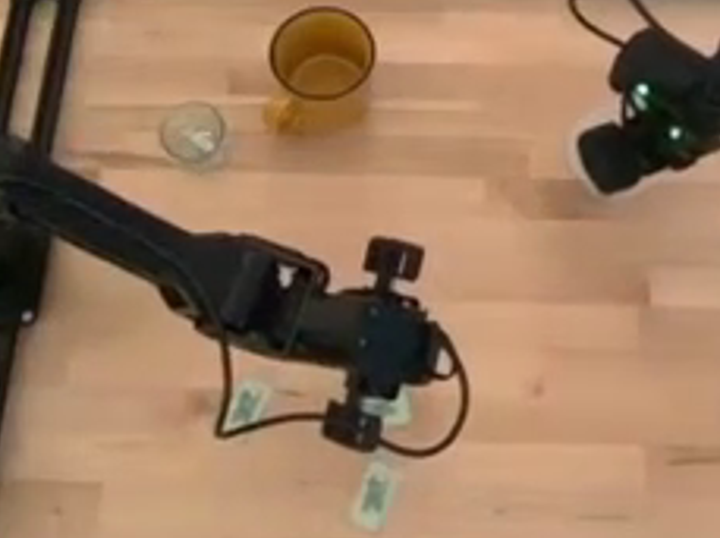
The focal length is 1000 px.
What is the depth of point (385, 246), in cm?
88.2
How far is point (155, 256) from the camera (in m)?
0.715
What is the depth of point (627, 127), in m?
0.978
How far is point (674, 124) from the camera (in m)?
0.910
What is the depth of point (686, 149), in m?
0.910
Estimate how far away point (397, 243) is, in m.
0.873
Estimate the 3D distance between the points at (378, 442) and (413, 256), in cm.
15.9
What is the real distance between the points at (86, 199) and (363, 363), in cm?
22.7
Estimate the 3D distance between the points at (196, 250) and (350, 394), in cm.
22.1
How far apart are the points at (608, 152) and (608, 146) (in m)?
0.006
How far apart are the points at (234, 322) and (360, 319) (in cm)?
9.2
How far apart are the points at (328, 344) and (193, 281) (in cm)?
10.9
